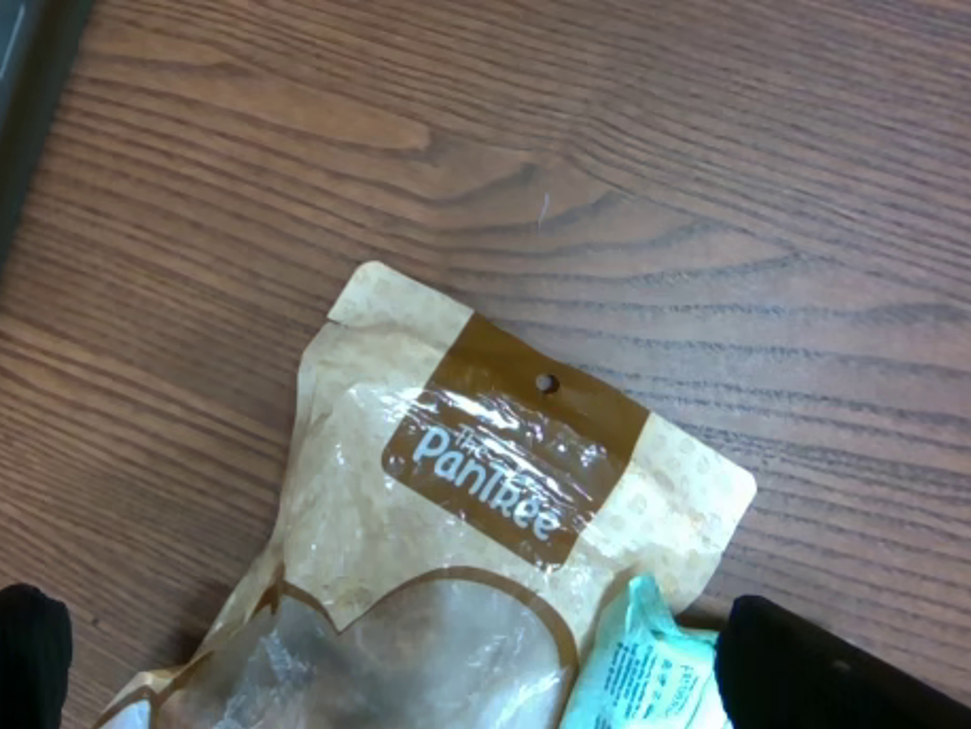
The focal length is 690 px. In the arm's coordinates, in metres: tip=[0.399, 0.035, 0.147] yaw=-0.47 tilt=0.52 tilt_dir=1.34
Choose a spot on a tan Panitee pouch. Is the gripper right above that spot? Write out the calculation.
Tan Panitee pouch: at (495, 490)
Spot straight below the gripper: (435, 505)
Gap right in the image: about 0.019 m
Gap up in the image: about 0.004 m
Image right, in the arm's axes = (cos(yaw), sin(yaw)) = (cos(-0.47), sin(-0.47)) = (0.892, -0.453)
Image up, in the arm's axes = (-sin(yaw), cos(yaw)) = (0.453, 0.892)
Move = gap right * image right + gap up * image up = 0.019 * (0.892, -0.453) + 0.004 * (0.453, 0.892) = (0.019, -0.005) m
New position = tip + move = (0.399, 0.035) + (0.019, -0.005) = (0.418, 0.030) m
Length of the move = sqrt(0.019^2 + (-0.005)^2) = 0.01965 m
Lined up (within 0.02 m)? 0.01965 < 0.02, so yes
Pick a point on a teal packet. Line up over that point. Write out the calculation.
Teal packet: at (645, 713)
Spot straight below the gripper: (435, 505)
Gap right in the image: about 0.063 m
Gap up in the image: about -0.060 m
Image right, in the arm's axes = (cos(yaw), sin(yaw)) = (cos(-0.47), sin(-0.47)) = (0.892, -0.453)
Image up, in the arm's axes = (-sin(yaw), cos(yaw)) = (0.453, 0.892)
Move = gap right * image right + gap up * image up = 0.063 * (0.892, -0.453) + (-0.060) * (0.453, 0.892) = (0.029, -0.082) m
New position = tip + move = (0.399, 0.035) + (0.029, -0.082) = (0.428, -0.047) m
Length of the move = sqrt(0.029^2 + (-0.082)^2) = 0.087 m
Already lined up (within 0.02 m)? 0.087 >= 0.02, so no
